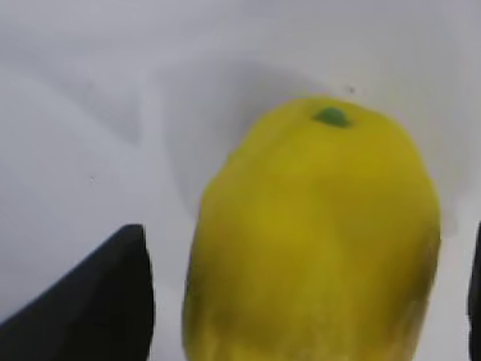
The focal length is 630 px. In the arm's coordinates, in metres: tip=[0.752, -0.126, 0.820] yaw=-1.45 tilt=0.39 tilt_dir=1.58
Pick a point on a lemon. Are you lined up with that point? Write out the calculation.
Lemon: at (310, 287)
Where the gripper would land: (306, 265)
Offset right in the picture: about 0.006 m
Offset up in the picture: about 0.006 m (measured parallel to the ground, though from here the point appears below the landing spot)
Picture right, in the arm's axes = (cos(yaw), sin(yaw)) = (cos(-1.45), sin(-1.45)) = (0.121, -0.993)
Picture up, in the arm's axes = (-sin(yaw), cos(yaw)) = (0.993, 0.121)
Move = offset right * picture right + offset up * picture up = 0.006 * (0.121, -0.993) + 0.006 * (0.993, 0.121) = (0.007, -0.005) m
Target = tip + move = (0.752, -0.126) + (0.007, -0.005) = (0.759, -0.131) m
Distance to move = sqrt(0.007^2 + (-0.005)^2) = 0.009 m
Lined up (within 0.02 m)? 0.009 < 0.02, so yes
